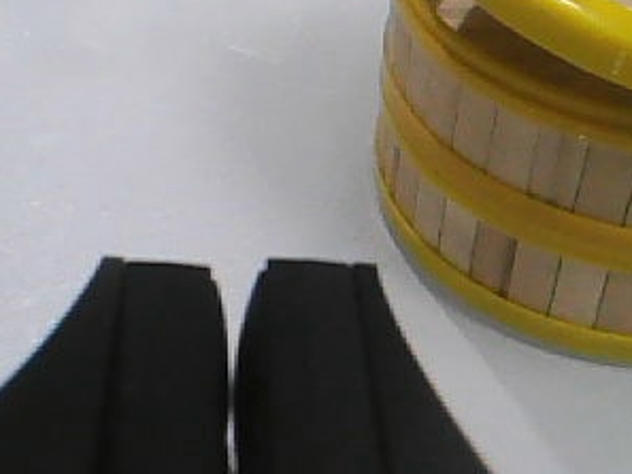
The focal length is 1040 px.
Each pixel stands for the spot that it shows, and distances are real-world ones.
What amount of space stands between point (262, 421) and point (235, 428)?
1.2 cm

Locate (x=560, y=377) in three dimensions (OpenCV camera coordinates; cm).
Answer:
(10.0, 5.6, 45.1)

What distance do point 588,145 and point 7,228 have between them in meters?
0.274

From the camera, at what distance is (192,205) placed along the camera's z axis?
51.2 centimetres

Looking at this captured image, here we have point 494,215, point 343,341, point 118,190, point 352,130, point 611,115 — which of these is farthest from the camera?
point 352,130

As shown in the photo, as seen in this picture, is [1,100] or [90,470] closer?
[90,470]

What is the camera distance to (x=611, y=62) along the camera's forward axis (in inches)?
13.30

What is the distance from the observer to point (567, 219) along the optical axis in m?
0.407

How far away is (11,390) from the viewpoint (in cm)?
8.8

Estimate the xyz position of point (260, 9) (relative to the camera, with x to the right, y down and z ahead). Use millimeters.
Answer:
(-33, -139, 627)

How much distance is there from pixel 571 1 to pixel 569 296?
14.1 centimetres

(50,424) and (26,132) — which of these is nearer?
(50,424)

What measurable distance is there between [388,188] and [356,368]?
0.400m

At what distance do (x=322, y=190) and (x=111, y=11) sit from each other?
7.84 inches

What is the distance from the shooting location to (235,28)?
2.012 ft

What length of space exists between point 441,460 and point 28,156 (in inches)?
18.81

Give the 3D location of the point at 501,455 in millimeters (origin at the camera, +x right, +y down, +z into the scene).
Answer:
(71, 83, 426)

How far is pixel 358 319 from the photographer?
0.105m

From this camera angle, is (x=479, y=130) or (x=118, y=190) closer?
(x=479, y=130)

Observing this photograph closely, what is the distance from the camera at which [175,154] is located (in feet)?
1.764

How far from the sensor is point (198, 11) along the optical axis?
624 mm

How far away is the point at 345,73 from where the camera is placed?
0.585 m

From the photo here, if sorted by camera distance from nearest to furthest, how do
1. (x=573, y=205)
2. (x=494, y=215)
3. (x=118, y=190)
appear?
(x=573, y=205) → (x=494, y=215) → (x=118, y=190)
